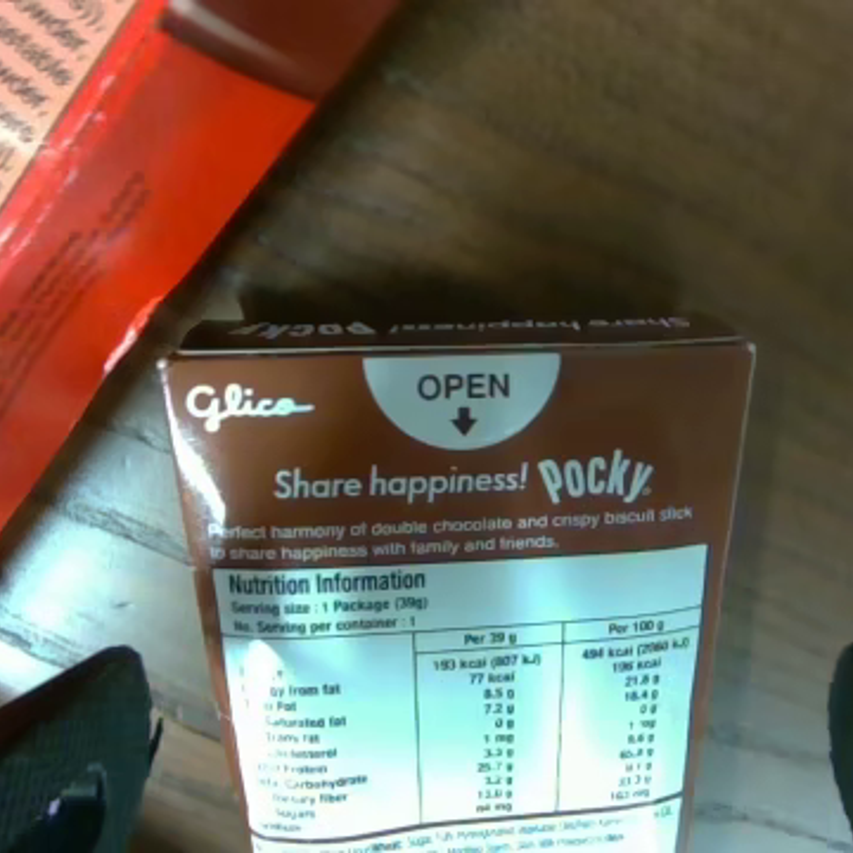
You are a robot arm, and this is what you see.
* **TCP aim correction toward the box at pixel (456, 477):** Left 0.3 cm and up 2.3 cm.
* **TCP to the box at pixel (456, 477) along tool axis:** 1.7 cm.
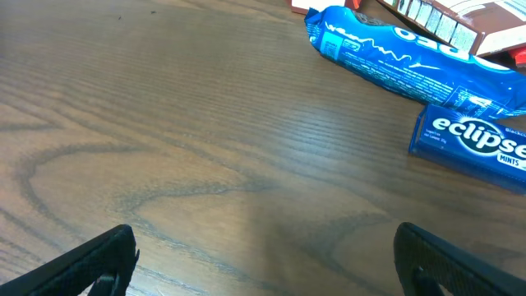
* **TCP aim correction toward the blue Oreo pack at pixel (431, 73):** Right 12.6 cm and up 3.9 cm.
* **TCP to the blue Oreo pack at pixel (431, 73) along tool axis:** 12.9 cm.
